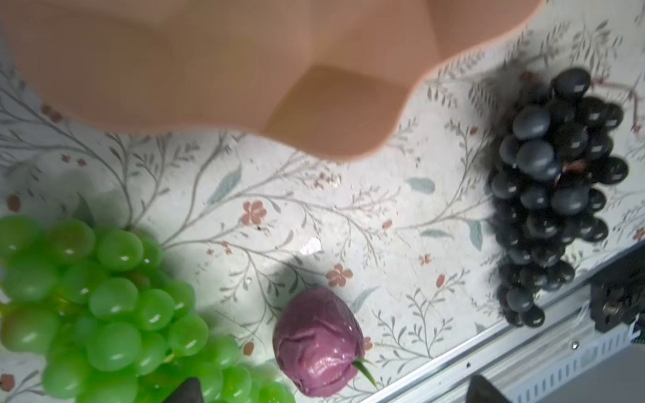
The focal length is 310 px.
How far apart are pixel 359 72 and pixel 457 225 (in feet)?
0.469

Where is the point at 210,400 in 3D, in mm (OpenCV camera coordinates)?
(-56, 94, 154)

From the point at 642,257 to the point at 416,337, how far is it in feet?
0.825

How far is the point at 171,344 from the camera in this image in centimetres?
15.3

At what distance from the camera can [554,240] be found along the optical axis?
0.669 ft

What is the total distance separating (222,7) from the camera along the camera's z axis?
144 millimetres

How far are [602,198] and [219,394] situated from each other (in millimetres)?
264

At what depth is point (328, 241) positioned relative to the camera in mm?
210

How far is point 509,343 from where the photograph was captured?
28.9cm

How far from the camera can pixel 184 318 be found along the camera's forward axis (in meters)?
0.161

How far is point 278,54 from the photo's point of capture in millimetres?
148

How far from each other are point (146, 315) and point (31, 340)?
0.132 feet

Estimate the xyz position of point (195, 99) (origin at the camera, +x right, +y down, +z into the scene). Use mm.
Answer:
(-49, -37, 126)

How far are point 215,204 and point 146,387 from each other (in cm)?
9.2

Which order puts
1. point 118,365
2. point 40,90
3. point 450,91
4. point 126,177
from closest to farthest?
point 40,90 → point 118,365 → point 126,177 → point 450,91

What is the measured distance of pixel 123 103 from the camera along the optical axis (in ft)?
0.355

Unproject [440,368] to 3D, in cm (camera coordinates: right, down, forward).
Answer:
(10.7, 14.1, 27.1)

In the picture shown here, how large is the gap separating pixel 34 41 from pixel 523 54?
0.259 metres

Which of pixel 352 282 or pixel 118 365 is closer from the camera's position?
pixel 118 365

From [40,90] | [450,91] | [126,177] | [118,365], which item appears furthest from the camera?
[450,91]

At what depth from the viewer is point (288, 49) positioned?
5.96 inches

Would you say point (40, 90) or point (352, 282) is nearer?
point (40, 90)

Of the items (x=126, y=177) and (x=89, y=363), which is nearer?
(x=89, y=363)
